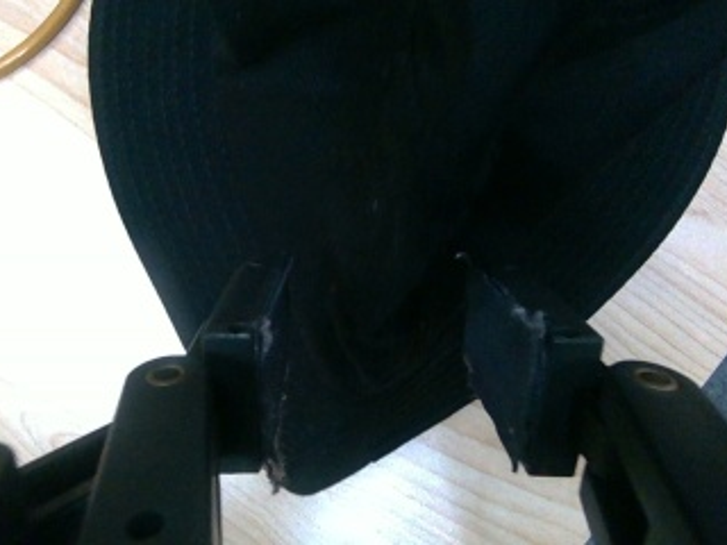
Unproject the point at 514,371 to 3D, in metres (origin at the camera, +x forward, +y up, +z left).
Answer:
(0.084, -0.017, -0.025)

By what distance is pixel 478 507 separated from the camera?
20.3 centimetres

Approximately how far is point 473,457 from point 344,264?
0.095 m

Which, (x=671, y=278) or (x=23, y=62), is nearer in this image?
(x=23, y=62)

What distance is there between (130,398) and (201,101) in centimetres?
14.4

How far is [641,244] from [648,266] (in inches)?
0.51

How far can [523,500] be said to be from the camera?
0.670 feet

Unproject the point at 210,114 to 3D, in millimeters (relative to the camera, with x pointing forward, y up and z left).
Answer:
(181, 59, 58)

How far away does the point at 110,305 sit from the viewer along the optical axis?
7.31 inches

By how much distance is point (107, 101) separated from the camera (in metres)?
0.179

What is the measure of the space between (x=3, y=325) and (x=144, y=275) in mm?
59

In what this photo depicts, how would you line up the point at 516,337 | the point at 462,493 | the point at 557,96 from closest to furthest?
the point at 516,337 < the point at 557,96 < the point at 462,493

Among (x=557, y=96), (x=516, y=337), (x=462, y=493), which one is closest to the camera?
(x=516, y=337)

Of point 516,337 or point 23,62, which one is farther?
point 23,62

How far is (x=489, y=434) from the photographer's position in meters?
0.202

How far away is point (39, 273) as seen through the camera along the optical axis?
0.599 ft

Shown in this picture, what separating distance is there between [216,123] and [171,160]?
0.022 m

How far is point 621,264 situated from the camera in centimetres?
19.8

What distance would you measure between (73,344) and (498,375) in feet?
0.548

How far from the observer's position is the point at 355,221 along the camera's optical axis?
180 millimetres

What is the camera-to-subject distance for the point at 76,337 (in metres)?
0.185

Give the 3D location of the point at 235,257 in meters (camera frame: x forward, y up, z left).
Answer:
(0.183, 0.006, 0.049)

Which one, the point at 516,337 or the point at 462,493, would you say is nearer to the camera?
the point at 516,337
